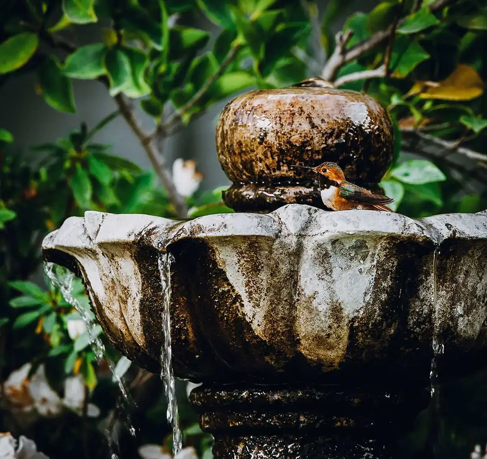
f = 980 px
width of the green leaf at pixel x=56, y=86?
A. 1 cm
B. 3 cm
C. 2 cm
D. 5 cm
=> B
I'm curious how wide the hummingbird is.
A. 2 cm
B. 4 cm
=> A
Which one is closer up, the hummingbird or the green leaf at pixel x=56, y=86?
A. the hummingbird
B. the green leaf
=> A
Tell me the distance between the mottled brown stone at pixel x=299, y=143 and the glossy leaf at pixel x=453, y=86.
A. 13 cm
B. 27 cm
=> B
